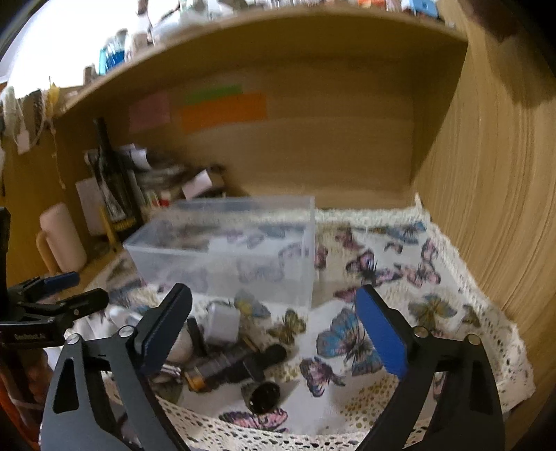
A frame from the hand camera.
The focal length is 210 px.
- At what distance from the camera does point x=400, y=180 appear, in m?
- About 0.405 meters.
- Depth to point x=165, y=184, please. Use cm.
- About 39.0 centimeters.
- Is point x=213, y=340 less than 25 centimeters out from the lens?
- Yes.
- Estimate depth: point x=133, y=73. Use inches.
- About 8.5 inches.
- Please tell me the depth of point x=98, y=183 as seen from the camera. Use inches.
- About 12.5 inches.
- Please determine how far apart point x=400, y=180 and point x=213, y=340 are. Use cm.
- About 46.1 centimeters.
